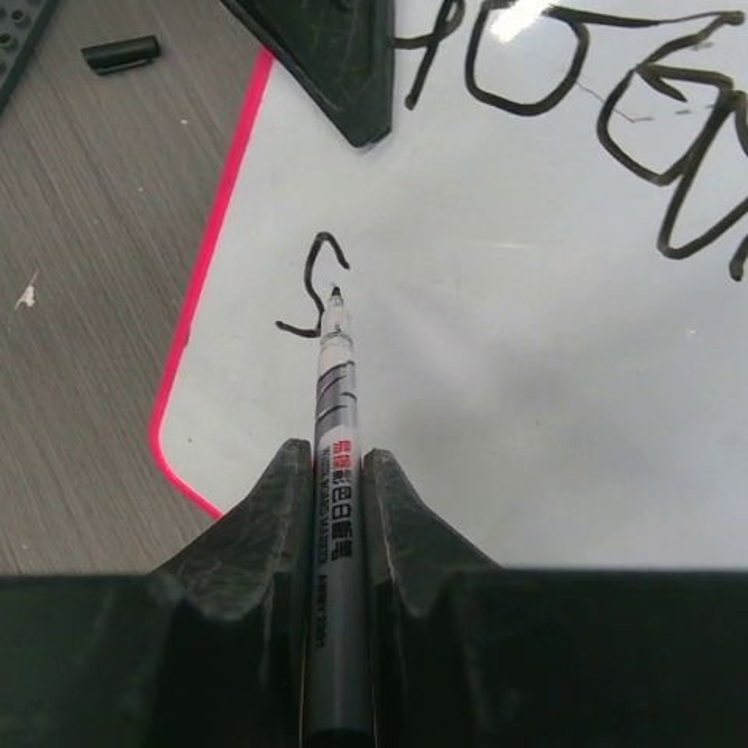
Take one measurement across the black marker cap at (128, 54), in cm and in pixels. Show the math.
Actual size ≈ 4.1 cm
Opposite edges: (87, 63), (159, 48)
Apparent size = √((159 - 87)² + (63 - 48)²) = 74 px
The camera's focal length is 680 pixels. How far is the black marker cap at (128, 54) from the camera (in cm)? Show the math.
Distance from the camera = focal length · actual size / apparent size = 680 · 4.1 / 74 = 37.7 cm
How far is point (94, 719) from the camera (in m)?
0.03
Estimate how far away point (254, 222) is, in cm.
23.3
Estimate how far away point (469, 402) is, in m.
0.22
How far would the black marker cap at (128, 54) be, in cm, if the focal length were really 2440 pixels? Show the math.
Distance from the camera = focal length · actual size / apparent size = 2440 · 4.1 / 74 = 135.2 cm
